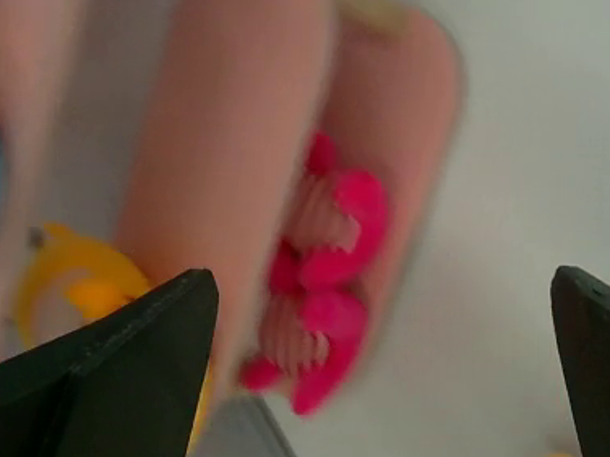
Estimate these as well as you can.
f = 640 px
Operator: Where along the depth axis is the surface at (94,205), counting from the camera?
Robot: roughly 67.9 cm
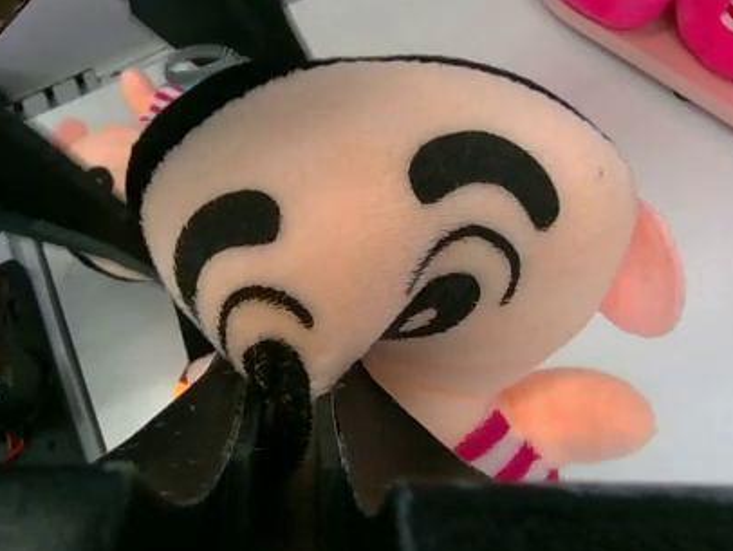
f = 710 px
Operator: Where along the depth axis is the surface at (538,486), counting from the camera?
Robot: roughly 3.6 cm
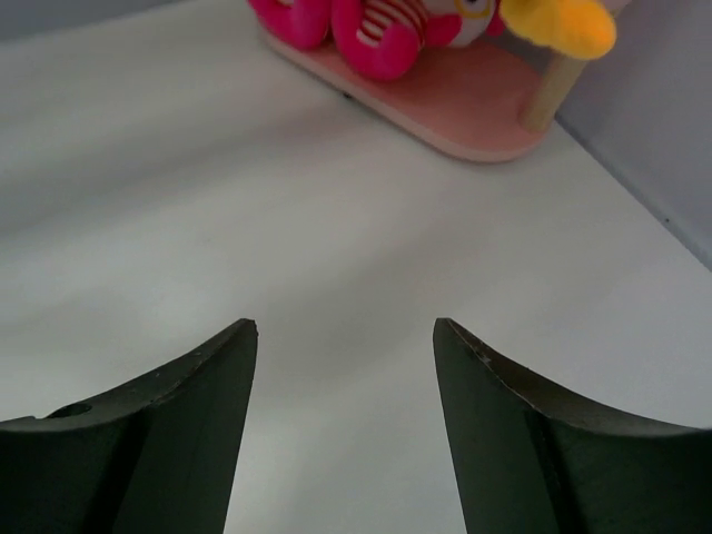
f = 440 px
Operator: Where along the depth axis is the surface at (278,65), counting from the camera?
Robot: roughly 52.3 cm
